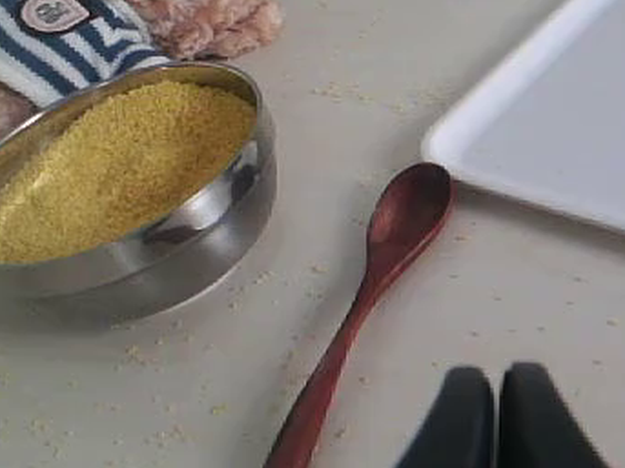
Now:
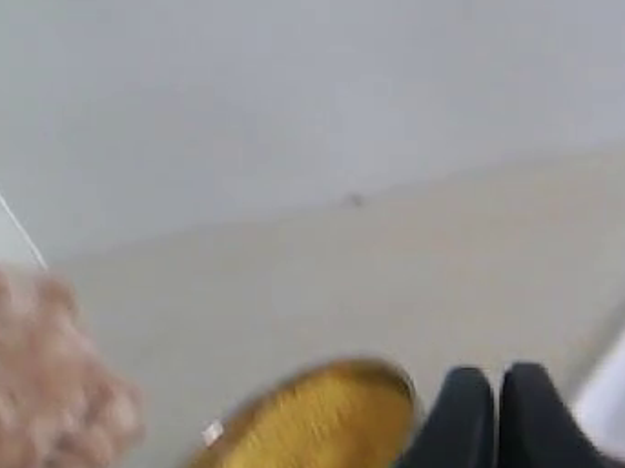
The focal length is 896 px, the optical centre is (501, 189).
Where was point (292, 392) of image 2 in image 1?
[124, 92]
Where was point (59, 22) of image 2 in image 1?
out of view
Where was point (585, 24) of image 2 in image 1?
out of view
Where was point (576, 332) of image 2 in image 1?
[442, 70]
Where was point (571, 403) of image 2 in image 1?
[427, 134]
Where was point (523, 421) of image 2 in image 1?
on the gripper
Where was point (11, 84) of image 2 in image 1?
out of view
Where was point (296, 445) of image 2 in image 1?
[125, 142]
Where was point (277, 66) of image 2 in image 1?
out of view
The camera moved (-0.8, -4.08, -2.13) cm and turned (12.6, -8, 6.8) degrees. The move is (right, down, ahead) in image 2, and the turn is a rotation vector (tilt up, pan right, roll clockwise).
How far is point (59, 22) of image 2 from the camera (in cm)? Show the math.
Same point in image 1: out of view, so can't triangulate
Depth ≈ 84.7 cm
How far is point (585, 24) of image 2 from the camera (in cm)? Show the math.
Same point in image 1: out of view, so can't triangulate
Depth ≈ 68.4 cm
